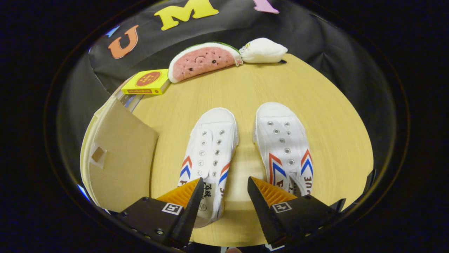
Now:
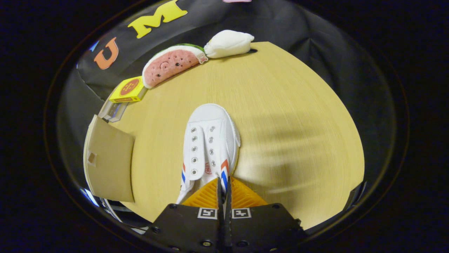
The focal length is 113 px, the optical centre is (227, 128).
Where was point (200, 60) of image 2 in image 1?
[236, 62]
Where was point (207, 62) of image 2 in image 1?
[242, 65]
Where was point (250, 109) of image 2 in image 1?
[303, 111]
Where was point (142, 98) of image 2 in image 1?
[164, 92]
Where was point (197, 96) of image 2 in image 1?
[248, 94]
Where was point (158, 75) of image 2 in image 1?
[190, 69]
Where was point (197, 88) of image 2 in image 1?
[244, 87]
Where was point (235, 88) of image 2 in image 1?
[284, 92]
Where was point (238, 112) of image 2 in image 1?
[295, 113]
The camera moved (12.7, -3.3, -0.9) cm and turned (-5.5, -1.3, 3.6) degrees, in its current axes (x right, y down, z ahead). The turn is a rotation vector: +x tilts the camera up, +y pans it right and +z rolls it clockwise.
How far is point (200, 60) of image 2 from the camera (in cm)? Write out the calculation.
Match in image 1: (236, 62)
Lens distortion: too large to triangulate
Depth ≈ 34.7 cm
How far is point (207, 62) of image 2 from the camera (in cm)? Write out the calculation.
Match in image 1: (242, 65)
Lens distortion: too large to triangulate
Depth ≈ 37.1 cm
